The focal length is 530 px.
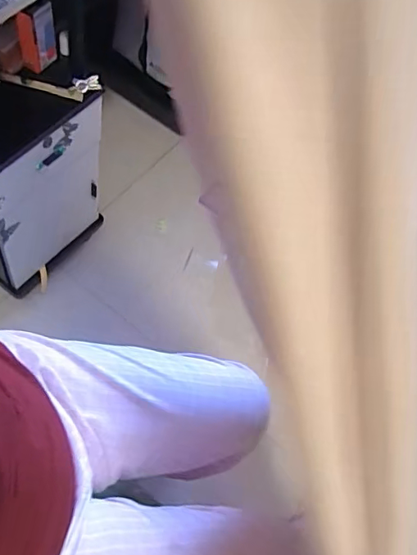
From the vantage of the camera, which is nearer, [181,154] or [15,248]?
[15,248]

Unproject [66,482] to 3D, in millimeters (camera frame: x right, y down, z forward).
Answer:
(-126, 179, 435)

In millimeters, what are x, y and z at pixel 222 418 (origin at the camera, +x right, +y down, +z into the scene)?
(10, 171, 634)

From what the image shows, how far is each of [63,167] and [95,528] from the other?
27.31 inches

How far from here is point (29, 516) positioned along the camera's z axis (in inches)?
15.05

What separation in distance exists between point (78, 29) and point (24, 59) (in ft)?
1.606

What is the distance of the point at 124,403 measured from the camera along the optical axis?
0.583m

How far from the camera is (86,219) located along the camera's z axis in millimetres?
1230

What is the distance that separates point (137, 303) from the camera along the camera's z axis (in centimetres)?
132.4

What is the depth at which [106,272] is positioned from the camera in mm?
1345

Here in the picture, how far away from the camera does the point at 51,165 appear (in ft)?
3.092

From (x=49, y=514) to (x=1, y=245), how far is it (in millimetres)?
696

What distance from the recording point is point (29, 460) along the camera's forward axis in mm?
377

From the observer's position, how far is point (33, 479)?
38.4 cm

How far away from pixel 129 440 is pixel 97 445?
0.040 m

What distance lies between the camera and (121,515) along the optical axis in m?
0.526

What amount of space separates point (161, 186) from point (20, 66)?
0.576 m

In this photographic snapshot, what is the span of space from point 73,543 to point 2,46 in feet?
2.734

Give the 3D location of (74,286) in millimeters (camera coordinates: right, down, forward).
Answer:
(-355, 24, 1310)
